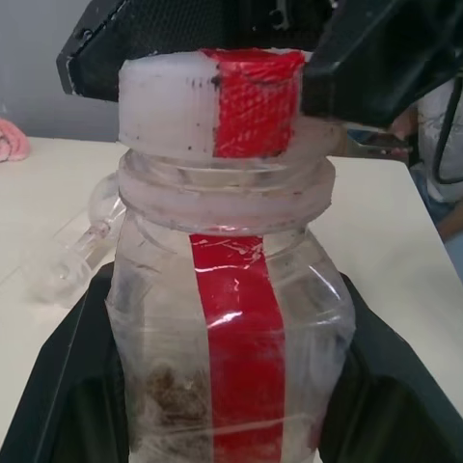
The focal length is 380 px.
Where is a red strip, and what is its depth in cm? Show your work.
Pixel: (238, 299)
Endpoints: (210, 351), (283, 343)
Apparent size = sqrt((283 - 210)^2 + (351 - 343)^2) = 73 px
Real size ≈ 1.1 cm
Depth = focal length * real size / apparent size = 380 * 1.1 / 73 = 5.7 cm
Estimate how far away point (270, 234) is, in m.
0.061
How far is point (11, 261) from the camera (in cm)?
37.1
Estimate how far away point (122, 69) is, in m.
0.060
